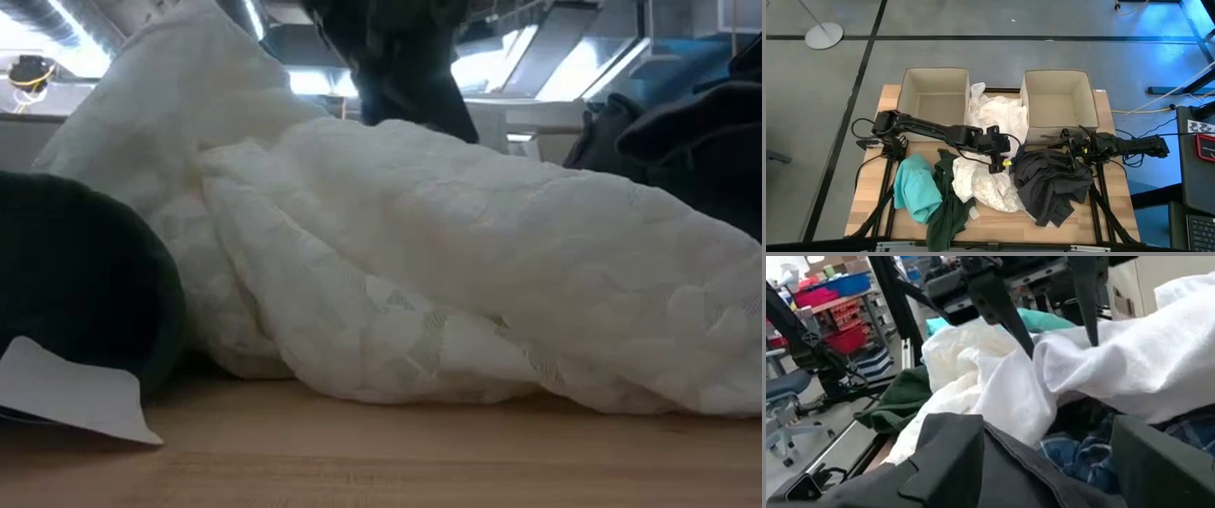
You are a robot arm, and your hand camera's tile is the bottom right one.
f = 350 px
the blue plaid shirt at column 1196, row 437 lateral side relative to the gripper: right
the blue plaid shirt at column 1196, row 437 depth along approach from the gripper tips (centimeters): 11.0
